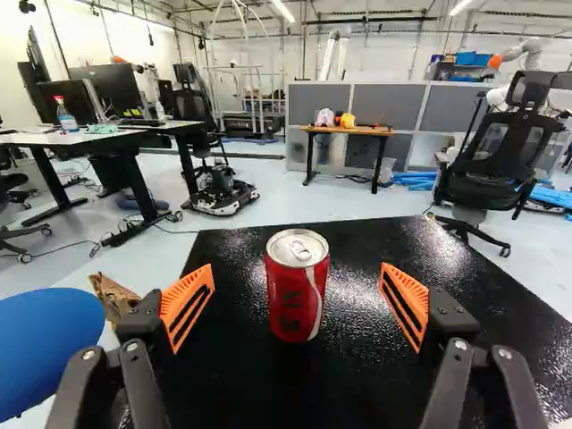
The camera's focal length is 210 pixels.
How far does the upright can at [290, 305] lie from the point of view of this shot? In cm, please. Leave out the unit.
19.2

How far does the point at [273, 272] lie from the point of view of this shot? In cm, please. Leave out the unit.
18.5

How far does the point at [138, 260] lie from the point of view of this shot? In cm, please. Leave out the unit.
150.2

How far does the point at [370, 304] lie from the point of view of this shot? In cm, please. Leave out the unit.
26.0

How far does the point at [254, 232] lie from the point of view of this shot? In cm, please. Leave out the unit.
39.7

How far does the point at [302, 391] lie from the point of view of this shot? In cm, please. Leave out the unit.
18.2

